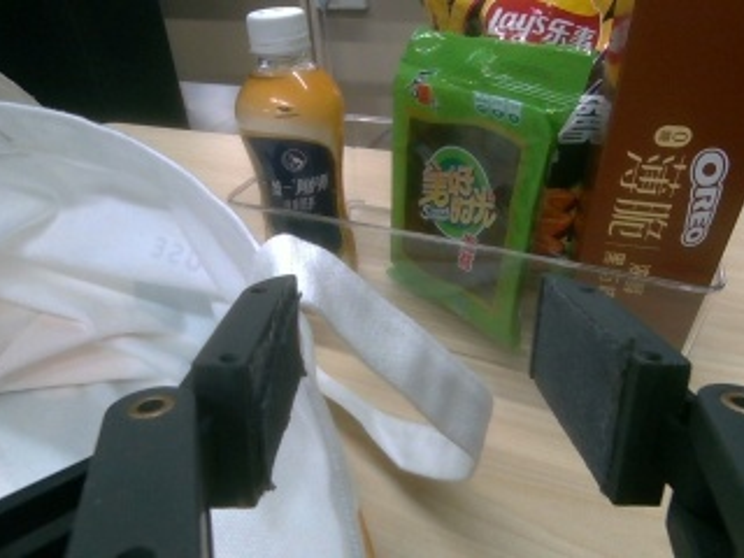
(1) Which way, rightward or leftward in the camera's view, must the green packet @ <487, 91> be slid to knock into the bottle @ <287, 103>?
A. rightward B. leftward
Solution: B. leftward
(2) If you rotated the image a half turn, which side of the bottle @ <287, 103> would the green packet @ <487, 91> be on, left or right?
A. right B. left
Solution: B. left
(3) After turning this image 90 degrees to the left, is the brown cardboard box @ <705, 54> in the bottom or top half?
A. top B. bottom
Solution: A. top
